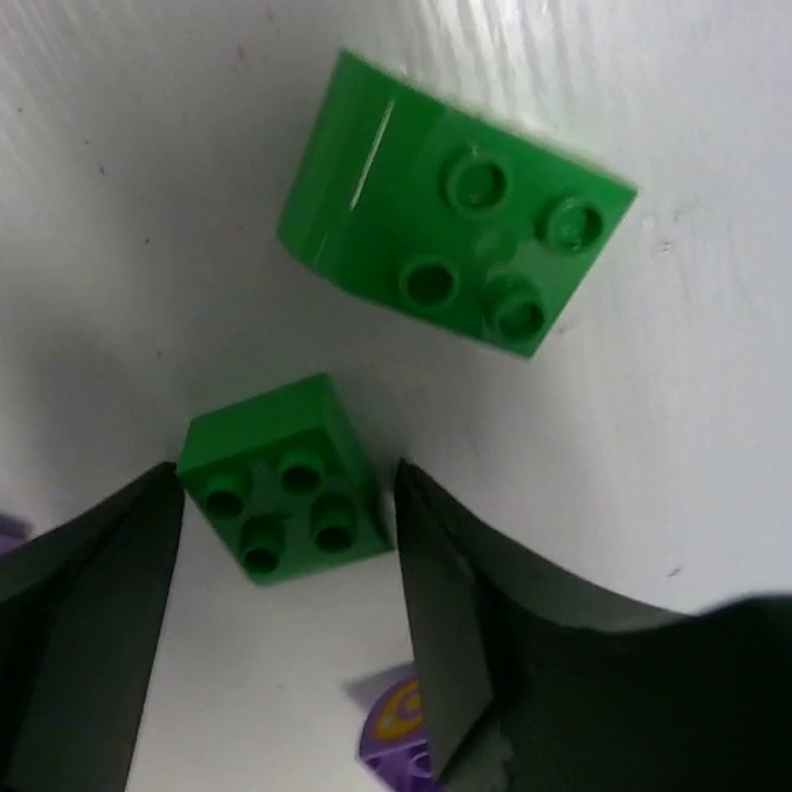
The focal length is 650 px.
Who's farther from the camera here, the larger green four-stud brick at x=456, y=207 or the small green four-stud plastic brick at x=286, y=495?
The small green four-stud plastic brick

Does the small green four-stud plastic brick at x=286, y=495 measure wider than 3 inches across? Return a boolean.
False

